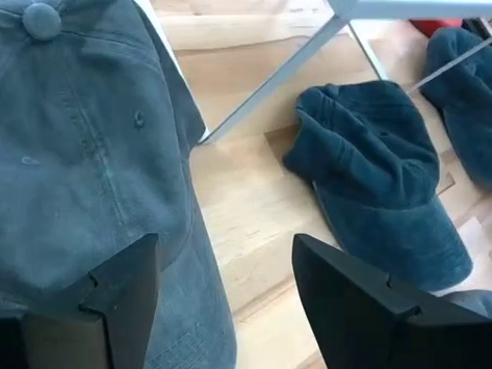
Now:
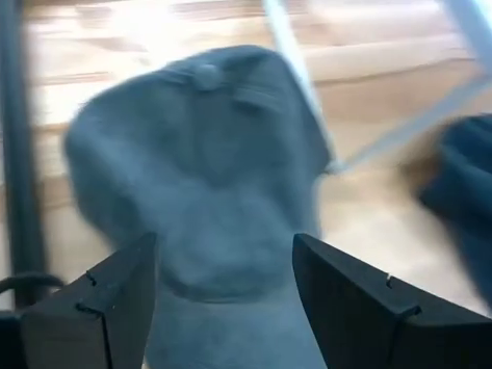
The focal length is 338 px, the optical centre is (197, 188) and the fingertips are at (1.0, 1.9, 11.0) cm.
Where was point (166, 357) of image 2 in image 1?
out of view
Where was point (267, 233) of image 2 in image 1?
[139, 209]
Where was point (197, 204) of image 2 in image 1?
[42, 185]
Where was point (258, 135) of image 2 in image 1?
[117, 97]
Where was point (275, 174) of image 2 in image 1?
[140, 139]
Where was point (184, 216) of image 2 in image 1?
[27, 202]
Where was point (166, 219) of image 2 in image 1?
out of view
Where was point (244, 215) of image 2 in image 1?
[108, 192]
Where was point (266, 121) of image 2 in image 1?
[125, 75]
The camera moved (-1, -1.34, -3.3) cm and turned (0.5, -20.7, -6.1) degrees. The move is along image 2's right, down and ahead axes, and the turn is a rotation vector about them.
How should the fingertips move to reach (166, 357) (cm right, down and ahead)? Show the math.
In image 1: out of view, so can't triangulate
Estimated depth ≈ 20.0 cm
Right of the camera = (x − centre x) × depth / focal length = (166 − 197) × 20.0 / 338 = -1.8 cm
Down from the camera = (y − centre y) × depth / focal length = (357 − 188) × 20.0 / 338 = 10.0 cm
From the fingertips = (right, down, depth) − fingertips = (-1.8, 10.0, 20.0) − (1.0, 1.9, 11.0) = (-2.8, 8.1, 9.0) cm
Would closing now pinch that exact spot? no
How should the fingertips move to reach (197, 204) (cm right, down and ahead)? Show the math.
In image 1: (42, 185)
Lens distortion: small
Without the rotation = (42, 185) rotated by (-0.5, 20.7, 6.1) degrees = (174, 179)
Disparity in y = 179 − 204 = -25 px
Pixels from centre = 179 − 188 = -9 px
Depth = (focal length × move down − pixels from centre × move ahead) / disparity = (338 × (-1.34) − (-9) × (-3.3)) / (-25) = (-452.92 − 29.7) / (-25) = -482.62 / (-25) = 19.3 cm
Right of the camera = (x − centre x) × depth / focal length = (197 − 197) × 19.3 / 338 = 0.0 cm
Down from the camera = (y − centre y) × depth / focal length = (204 − 188) × 19.3 / 338 = 0.9 cm
From the fingertips = (right, down, depth) − fingertips = (0.0, 0.9, 19.3) − (1.0, 1.9, 11.0) = (-1.0, -1.0, 8.3) cm
Would closing now pinch that exact spot? no
